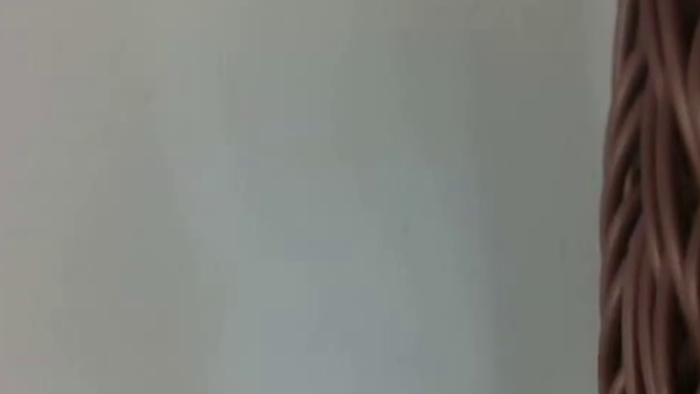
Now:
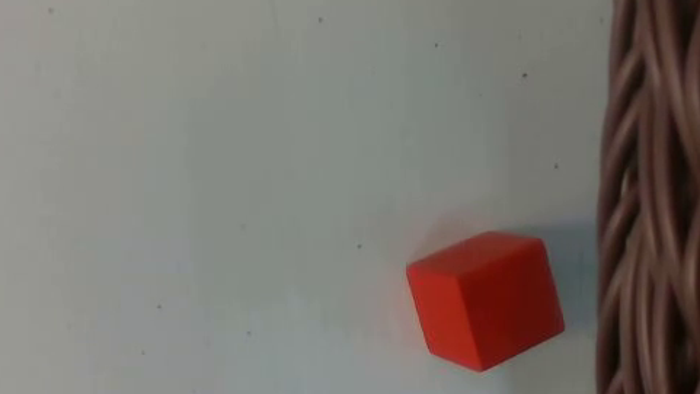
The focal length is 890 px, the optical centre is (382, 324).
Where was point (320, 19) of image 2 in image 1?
out of view
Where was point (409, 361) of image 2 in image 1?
out of view
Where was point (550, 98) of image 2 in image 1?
out of view
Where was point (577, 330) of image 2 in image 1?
out of view
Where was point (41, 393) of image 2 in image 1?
out of view
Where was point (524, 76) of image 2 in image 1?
out of view
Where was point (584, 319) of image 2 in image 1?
out of view
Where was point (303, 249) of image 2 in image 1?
out of view
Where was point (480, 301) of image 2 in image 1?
out of view
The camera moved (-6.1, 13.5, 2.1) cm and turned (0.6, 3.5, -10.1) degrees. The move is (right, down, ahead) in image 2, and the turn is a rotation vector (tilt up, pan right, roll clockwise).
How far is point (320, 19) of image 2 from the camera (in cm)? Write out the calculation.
Same point in image 1: out of view, so can't triangulate
Depth by eye ≈ 23.6 cm
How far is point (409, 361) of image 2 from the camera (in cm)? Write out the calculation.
Same point in image 1: out of view, so can't triangulate
Depth by eye ≈ 26.2 cm
